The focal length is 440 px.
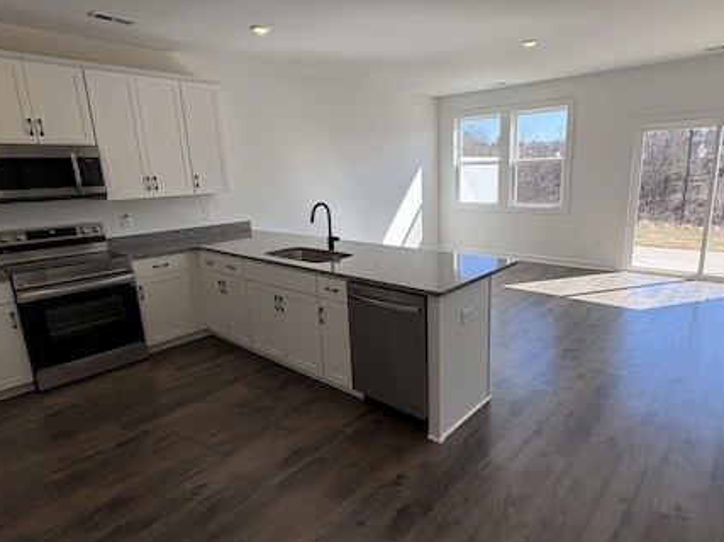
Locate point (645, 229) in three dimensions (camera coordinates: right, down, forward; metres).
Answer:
(3.84, -0.56, 5.61)

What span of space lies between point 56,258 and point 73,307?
1.62 ft

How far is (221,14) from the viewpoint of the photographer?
10.4ft

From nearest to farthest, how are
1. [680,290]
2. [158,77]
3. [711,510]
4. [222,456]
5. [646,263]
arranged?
[711,510] < [222,456] < [158,77] < [680,290] < [646,263]

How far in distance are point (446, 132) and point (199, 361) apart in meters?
5.48

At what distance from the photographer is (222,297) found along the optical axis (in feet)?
13.2

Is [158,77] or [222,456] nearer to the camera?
[222,456]

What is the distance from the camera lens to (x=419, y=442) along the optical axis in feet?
8.28

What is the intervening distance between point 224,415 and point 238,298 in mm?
1135

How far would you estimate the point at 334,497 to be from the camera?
2168 millimetres

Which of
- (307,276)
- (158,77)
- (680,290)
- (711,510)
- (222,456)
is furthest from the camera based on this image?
(680,290)

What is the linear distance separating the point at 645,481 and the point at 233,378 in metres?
2.76

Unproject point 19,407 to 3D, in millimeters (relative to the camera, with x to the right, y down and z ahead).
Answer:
(-2316, 931, 3220)

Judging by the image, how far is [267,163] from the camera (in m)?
5.03

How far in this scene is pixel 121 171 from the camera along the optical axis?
148 inches

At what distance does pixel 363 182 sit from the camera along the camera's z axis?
244 inches

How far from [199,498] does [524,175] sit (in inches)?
242

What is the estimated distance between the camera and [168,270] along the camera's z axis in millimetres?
4008

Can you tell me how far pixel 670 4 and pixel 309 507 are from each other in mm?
4037

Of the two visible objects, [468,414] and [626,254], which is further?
[626,254]

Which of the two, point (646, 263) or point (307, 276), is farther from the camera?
point (646, 263)

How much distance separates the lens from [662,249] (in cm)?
558

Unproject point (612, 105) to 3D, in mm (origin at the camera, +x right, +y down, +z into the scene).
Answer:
(3325, -2179, 5496)
